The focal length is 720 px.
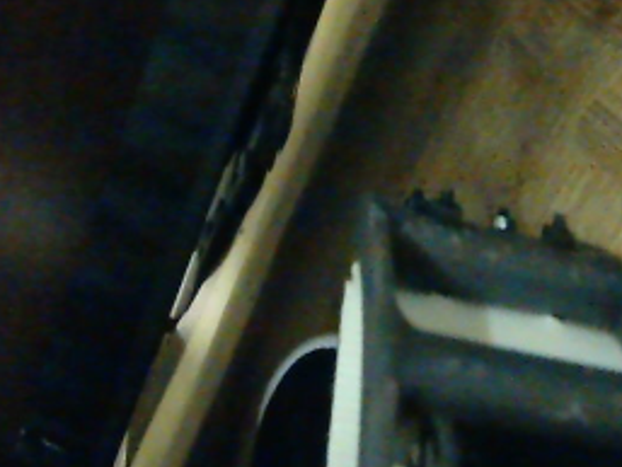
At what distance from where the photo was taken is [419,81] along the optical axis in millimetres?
210

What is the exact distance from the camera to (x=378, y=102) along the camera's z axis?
0.247 meters

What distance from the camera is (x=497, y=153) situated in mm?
149

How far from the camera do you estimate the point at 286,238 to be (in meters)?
0.336
